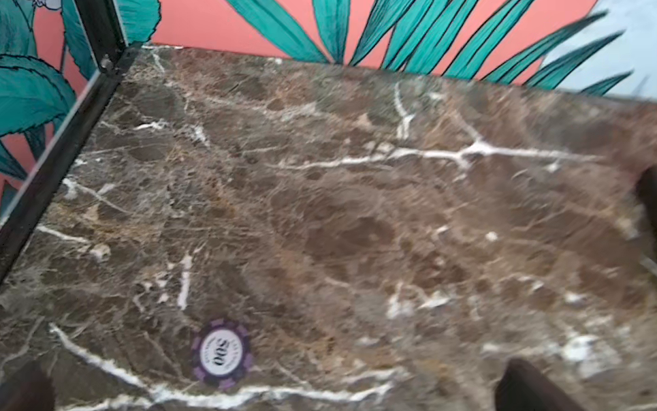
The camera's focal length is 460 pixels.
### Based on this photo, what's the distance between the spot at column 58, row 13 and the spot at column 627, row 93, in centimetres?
60.1 centimetres

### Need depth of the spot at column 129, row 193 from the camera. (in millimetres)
370 millimetres

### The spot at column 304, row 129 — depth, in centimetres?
42.2 centimetres

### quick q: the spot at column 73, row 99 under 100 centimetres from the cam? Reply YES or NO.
YES

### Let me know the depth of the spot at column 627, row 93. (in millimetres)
514 millimetres

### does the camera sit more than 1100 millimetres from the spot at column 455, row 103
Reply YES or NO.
NO

